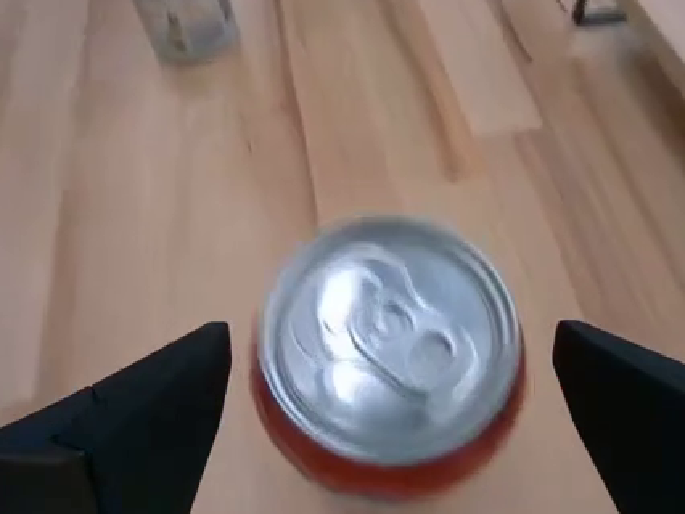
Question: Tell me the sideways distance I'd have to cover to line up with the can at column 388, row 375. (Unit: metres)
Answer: left 0.003 m

